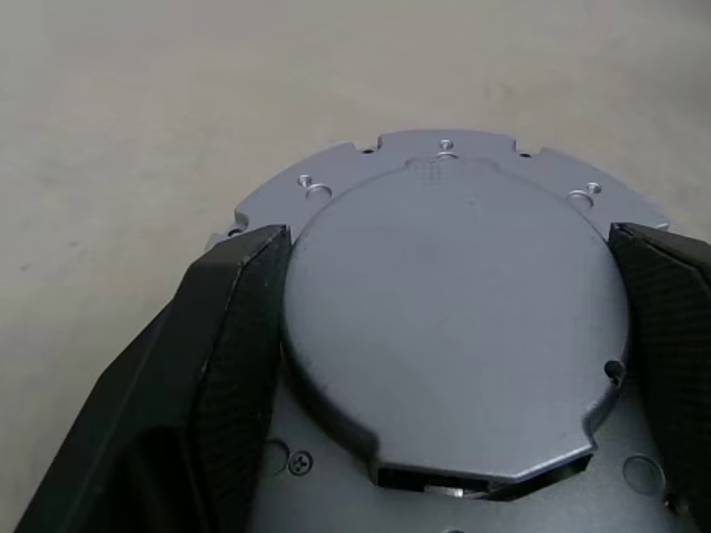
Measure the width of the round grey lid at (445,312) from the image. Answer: 5 cm
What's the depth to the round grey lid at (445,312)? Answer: 8 cm
